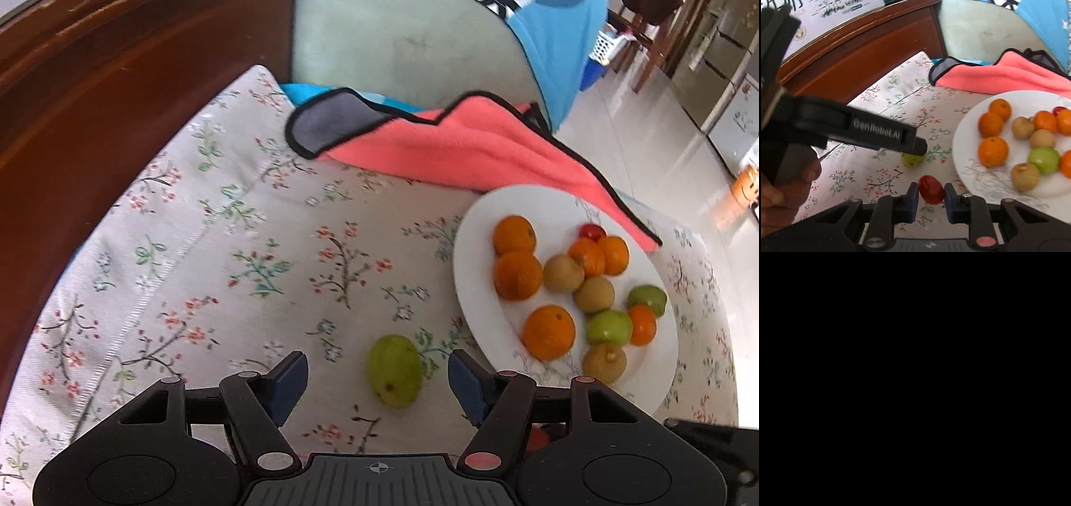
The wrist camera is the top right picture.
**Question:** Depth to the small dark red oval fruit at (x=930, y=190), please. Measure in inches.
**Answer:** about 4.8 inches

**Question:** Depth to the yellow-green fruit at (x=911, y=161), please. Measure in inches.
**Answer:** about 8.6 inches

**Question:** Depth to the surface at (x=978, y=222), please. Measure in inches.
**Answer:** about 2.6 inches

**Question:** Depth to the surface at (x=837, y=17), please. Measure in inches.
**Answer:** about 12.9 inches

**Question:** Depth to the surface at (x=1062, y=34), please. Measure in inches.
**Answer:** about 9.1 inches

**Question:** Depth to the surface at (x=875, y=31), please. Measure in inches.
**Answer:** about 13.9 inches

